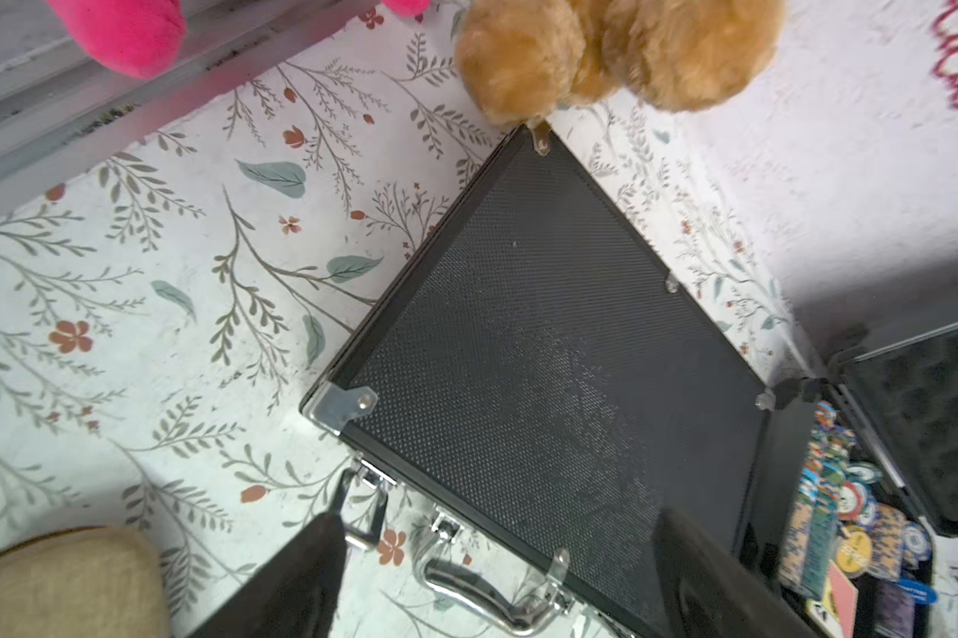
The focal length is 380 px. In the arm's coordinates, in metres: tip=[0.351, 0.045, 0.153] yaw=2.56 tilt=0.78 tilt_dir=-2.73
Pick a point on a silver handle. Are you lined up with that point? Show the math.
Silver handle: at (480, 598)
Going straight down, the gripper lands at: (416, 465)
Offset right in the picture ≈ 0.058 m
Offset up in the picture ≈ -0.088 m
Picture right, in the arm's axes = (cos(yaw), sin(yaw)) = (cos(2.56), sin(2.56)) = (-0.836, 0.549)
Picture up, in the arm's axes = (-sin(yaw), cos(yaw)) = (-0.549, -0.836)
Move = offset right × picture right + offset up × picture up = 0.058 × (-0.836, 0.549) + (-0.088) × (-0.549, -0.836) = (0.000, 0.105) m
Target = tip + move = (0.351, 0.045) + (0.000, 0.105) = (0.351, 0.150) m
Length of the move = √(0.000² + 0.105²) = 0.105 m
Lined up (within 0.02 m)? 0.105 ≥ 0.02, so no
